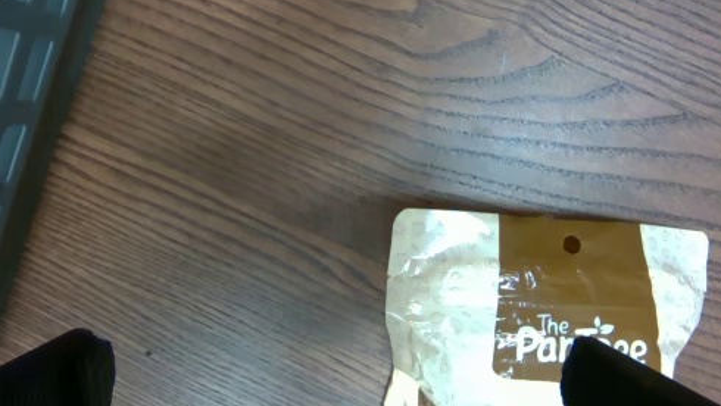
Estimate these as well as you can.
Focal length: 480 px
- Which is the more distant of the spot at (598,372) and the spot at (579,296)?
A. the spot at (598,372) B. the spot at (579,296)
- B
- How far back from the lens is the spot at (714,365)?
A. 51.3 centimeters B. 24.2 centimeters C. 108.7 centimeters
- B
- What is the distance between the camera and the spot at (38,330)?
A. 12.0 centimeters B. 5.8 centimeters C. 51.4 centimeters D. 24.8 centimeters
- D
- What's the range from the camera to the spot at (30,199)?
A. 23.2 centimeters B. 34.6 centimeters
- A
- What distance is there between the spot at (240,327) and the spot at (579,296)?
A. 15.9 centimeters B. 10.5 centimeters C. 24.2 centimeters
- A
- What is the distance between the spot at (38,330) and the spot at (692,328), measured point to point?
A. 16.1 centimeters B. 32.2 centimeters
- B
